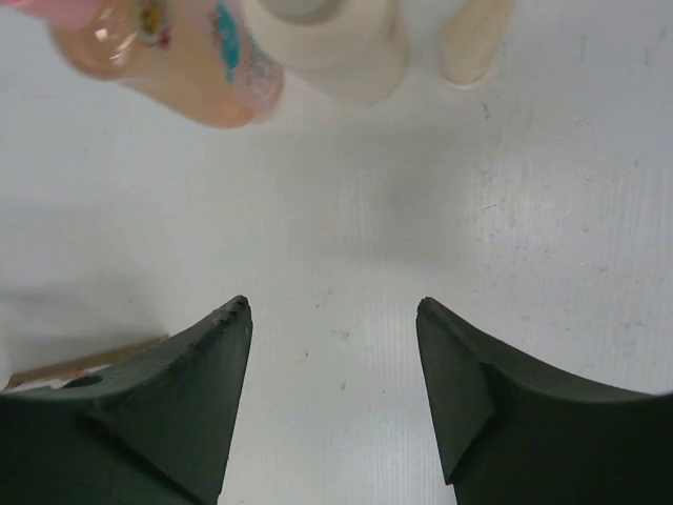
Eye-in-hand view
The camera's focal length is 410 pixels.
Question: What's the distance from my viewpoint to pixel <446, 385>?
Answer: 10.9 cm.

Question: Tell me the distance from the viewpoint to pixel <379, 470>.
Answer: 37.2 cm.

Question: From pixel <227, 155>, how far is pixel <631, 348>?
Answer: 34.6 cm.

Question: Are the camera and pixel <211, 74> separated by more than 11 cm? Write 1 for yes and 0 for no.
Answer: 1

